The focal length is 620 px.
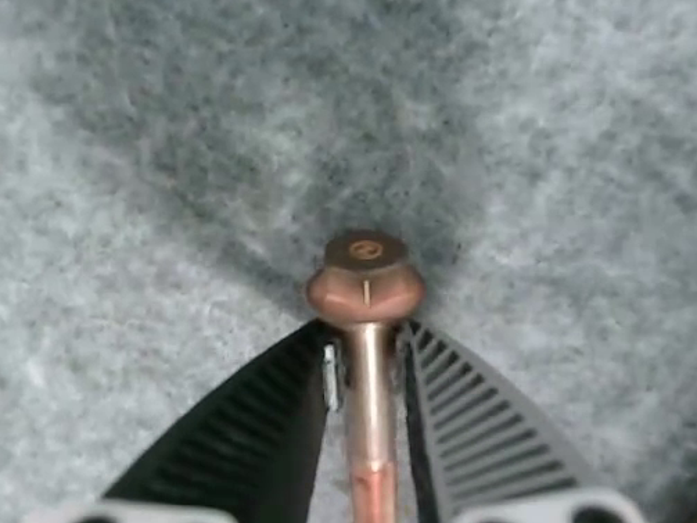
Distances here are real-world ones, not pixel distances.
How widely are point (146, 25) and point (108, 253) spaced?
0.139 feet

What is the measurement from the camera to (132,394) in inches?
5.24

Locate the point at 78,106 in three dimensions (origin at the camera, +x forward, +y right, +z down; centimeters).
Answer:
(10.7, -4.6, -2.6)

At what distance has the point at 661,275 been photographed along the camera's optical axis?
0.115 m

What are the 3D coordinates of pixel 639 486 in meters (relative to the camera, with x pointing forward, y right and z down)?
(0.137, 0.064, 0.049)

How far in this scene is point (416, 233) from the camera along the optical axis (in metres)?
0.114

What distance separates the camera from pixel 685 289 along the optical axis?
0.116 m

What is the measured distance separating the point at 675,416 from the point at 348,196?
8.3 centimetres

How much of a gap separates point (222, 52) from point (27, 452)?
9.9cm

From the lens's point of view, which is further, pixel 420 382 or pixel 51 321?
pixel 51 321

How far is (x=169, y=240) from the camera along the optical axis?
117 mm

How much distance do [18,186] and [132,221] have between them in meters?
0.020

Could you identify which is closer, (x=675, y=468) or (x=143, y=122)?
(x=143, y=122)

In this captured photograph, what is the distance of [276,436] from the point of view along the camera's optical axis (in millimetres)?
98

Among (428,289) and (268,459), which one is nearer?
(268,459)

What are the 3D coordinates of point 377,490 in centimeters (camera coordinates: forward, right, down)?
(12.5, 0.6, 4.5)

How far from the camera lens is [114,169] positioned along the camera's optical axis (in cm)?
11.2

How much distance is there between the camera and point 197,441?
9.4cm

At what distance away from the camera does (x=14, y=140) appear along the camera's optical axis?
4.33 inches

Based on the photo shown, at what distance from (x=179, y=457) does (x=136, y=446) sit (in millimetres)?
55

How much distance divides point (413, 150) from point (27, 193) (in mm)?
70
